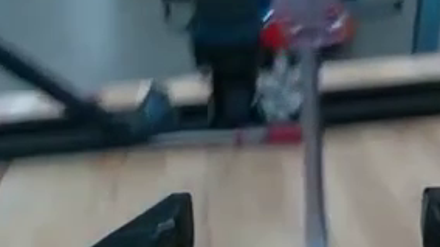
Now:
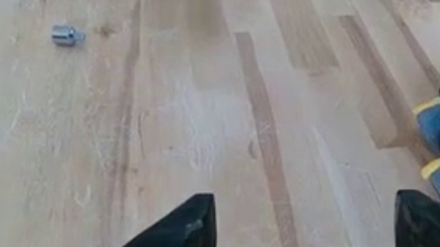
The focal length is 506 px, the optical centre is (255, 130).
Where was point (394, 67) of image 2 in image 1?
out of view
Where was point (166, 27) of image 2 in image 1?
[238, 219]
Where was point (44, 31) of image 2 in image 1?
hidden
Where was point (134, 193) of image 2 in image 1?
out of view
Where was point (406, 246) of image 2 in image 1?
on the gripper
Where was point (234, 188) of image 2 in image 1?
out of view
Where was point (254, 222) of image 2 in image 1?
out of view
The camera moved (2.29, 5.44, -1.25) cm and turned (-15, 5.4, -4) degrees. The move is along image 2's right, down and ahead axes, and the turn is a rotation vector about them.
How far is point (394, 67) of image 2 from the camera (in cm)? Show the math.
Same point in image 1: out of view, so can't triangulate
Estimated depth ≈ 45.6 cm
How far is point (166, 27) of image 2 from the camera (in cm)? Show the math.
Same point in image 1: (238, 219)
Lens distortion: small
Without the rotation = (238, 219) rotated by (15, -5.4, 4) degrees = (189, 83)
Disparity in y = 83 − 27 = 56 px
Pixels from centre = 83 − 130 = -47 px
Depth = (focal length × move down − pixels from centre × move ahead) / disparity = (506 × 5.44 − (-47) × (-1.25)) / 56 = (2752.64 − 58.75) / 56 = 2693.89 / 56 = 48.1 cm
